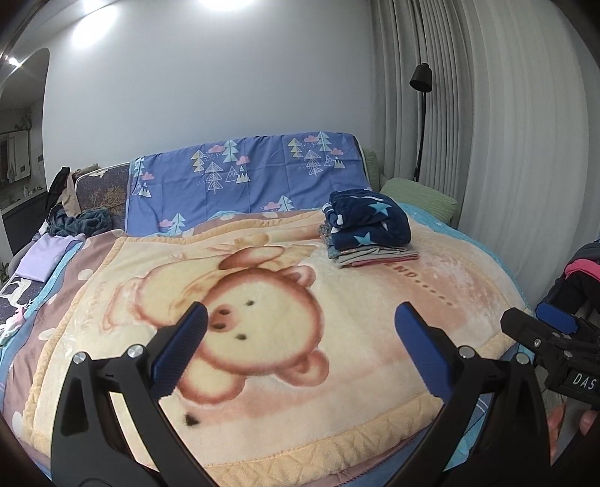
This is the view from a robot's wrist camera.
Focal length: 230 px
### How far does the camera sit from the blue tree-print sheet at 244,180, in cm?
Approx. 124.1 centimeters.

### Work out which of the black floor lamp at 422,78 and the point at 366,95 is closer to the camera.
The black floor lamp at 422,78.

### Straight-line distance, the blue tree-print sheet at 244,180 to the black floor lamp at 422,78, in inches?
Approx. 45.0 inches.

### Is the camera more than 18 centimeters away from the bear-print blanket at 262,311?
Yes.

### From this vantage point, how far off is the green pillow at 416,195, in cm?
Approx. 115.1 centimeters.

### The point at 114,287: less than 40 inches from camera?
Yes.

